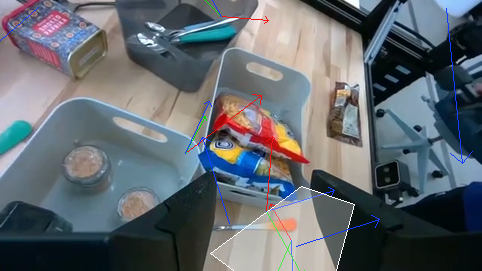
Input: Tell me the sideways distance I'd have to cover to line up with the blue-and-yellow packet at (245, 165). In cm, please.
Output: 0.9cm left to line up with the blue-and-yellow packet at (245, 165).
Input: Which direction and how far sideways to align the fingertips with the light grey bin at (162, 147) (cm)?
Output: Should be 10.2cm left.
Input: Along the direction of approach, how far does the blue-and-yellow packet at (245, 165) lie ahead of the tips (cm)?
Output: The blue-and-yellow packet at (245, 165): 12.3cm.
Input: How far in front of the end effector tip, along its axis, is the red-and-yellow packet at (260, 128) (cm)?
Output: 16.0cm in the pointing direction.
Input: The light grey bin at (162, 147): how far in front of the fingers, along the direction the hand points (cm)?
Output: About 15.9cm.
